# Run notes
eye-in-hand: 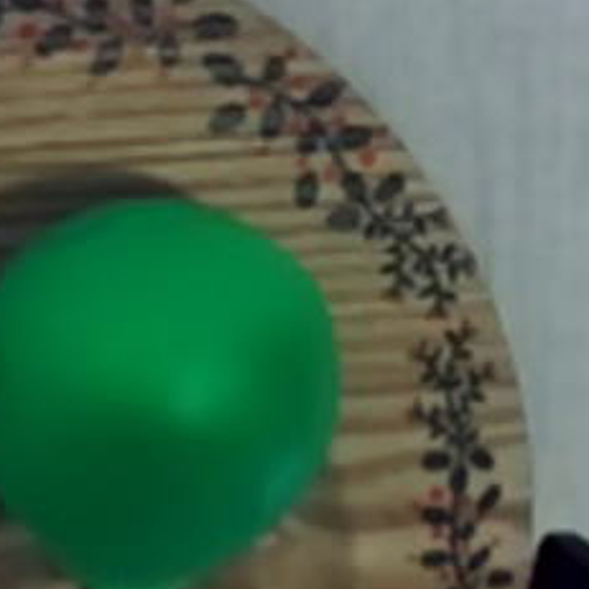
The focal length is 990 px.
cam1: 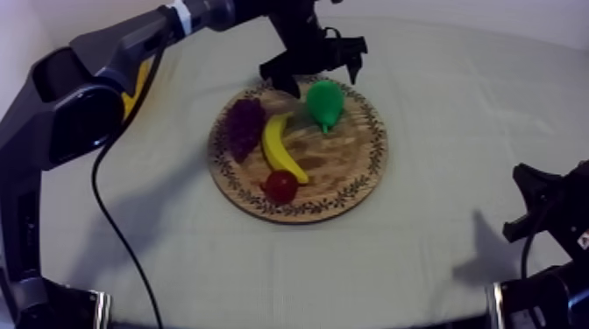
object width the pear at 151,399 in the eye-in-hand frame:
2.8 in.
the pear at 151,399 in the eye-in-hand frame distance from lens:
6.7 in.
